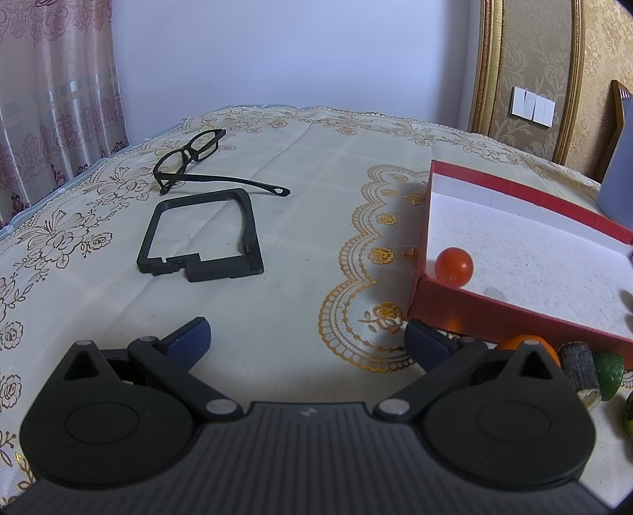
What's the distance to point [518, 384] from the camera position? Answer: 0.057 metres
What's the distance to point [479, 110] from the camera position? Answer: 0.671 metres
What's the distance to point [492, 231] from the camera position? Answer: 0.231 metres
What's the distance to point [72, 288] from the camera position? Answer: 0.169 metres
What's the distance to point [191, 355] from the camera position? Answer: 0.113 metres
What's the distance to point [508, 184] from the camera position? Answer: 0.249 metres
